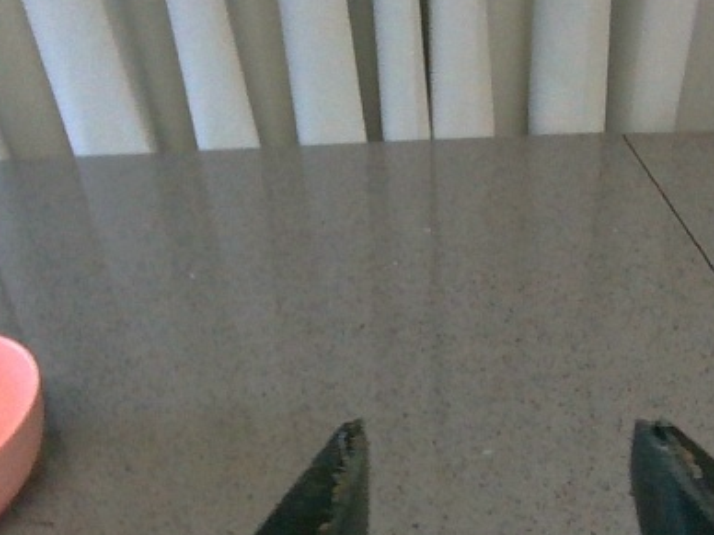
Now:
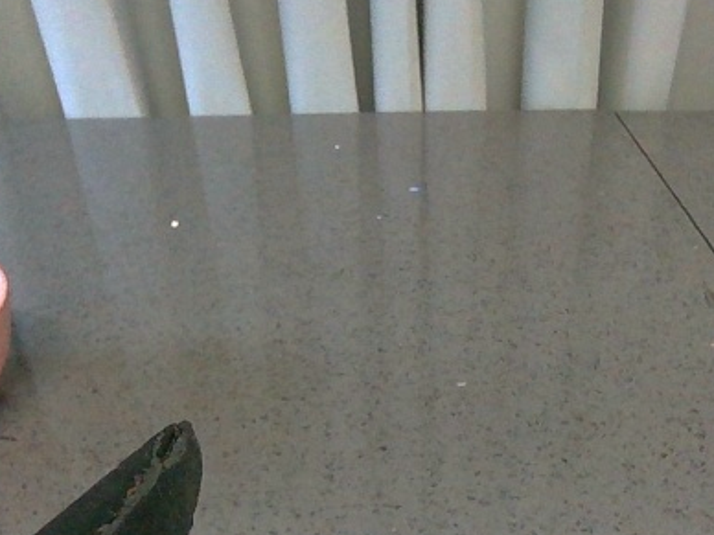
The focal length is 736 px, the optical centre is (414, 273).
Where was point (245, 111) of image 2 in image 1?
[253, 143]
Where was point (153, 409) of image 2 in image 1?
[187, 487]
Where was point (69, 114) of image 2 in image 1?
[77, 152]
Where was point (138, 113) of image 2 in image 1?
[147, 148]
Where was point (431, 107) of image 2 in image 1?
[439, 135]
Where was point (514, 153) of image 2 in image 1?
[525, 185]
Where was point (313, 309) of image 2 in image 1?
[336, 370]
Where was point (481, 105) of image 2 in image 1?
[489, 131]
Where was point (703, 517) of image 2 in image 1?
out of view
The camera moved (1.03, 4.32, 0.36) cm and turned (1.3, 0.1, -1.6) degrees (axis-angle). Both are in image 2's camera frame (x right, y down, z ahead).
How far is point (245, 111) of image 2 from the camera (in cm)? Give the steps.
Match in image 1: (253, 143)
Lens distortion: small
Without the rotation = (253, 143) rotated by (-1.3, -0.1, 1.6) degrees = (256, 156)
Disparity in y = 156 - 111 = 45 px
Pixels from centre = 156 - 273 = -117 px
Depth = (focal length * move down - pixels from centre * move ahead) / disparity = (736 * 4.32 - (-117) * 0.36) / 45 = (3179.52 - (-42.12)) / 45 = 3221.64 / 45 = 71.6 cm
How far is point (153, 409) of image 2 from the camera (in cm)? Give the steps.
Match in image 1: (187, 487)
Lens distortion: small
Without the rotation = (187, 487) rotated by (-1.3, -0.1, 1.6) degrees = (178, 499)
Disparity in y = 499 - 409 = 90 px
Pixels from centre = 499 - 273 = 226 px
Depth = (focal length * move down - pixels from centre * move ahead) / disparity = (736 * 4.32 - 226 * 0.36) / 90 = (3179.52 - 81.36) / 90 = 3098.16 / 90 = 34.4 cm
